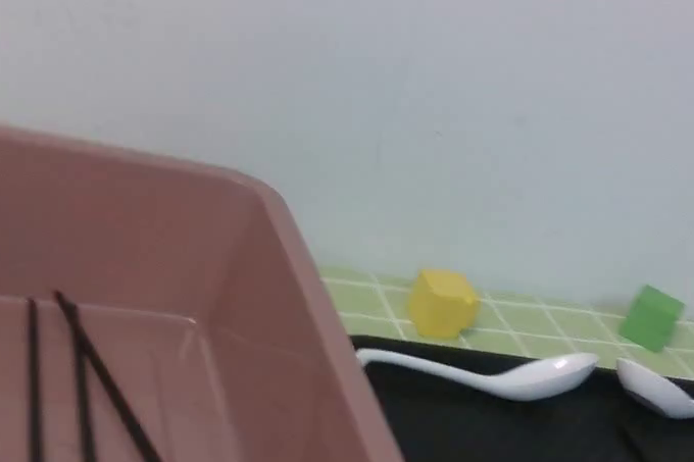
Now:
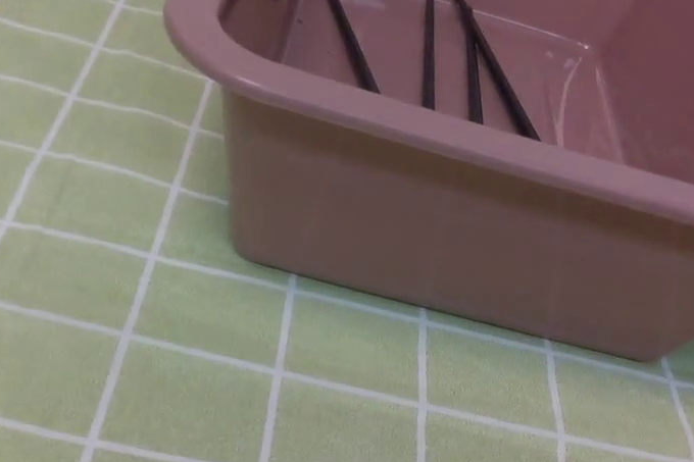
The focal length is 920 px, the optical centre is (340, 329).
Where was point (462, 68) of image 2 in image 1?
[75, 374]
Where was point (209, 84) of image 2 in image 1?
out of view
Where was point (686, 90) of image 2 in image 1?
[273, 375]
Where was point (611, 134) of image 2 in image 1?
[225, 410]
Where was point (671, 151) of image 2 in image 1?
[270, 433]
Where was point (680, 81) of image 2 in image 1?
[268, 365]
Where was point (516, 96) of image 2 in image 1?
[131, 392]
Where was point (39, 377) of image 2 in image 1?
out of view
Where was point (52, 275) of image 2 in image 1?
out of view
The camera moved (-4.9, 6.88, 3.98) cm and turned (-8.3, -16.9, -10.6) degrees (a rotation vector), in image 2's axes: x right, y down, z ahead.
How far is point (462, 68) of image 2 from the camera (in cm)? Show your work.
Match in image 1: (75, 374)
Lens distortion: small
With the camera's turn undone = (75, 374) rotated by (8.3, 16.9, 10.6) degrees = (360, 218)
Parallax in y = 218 - 68 = 150 px
Pixels from centre = 218 - 329 = -111 px
Depth = (focal length · move down - pixels from centre · move ahead) / parallax = (920 · 6.88 - (-111) · 3.98) / 150 = (6329.6 - (-441.78)) / 150 = 6771.38 / 150 = 45.1 cm
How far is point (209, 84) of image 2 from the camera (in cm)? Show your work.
Match in image 1: out of view, so can't triangulate
Depth by eye ≈ 38.5 cm
